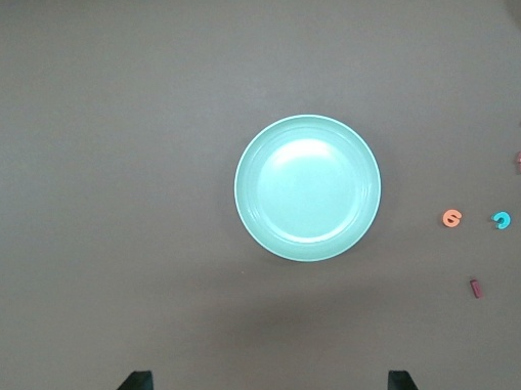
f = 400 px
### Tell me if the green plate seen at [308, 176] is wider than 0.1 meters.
yes

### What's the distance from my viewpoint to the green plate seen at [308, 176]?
Around 55.2 centimeters.

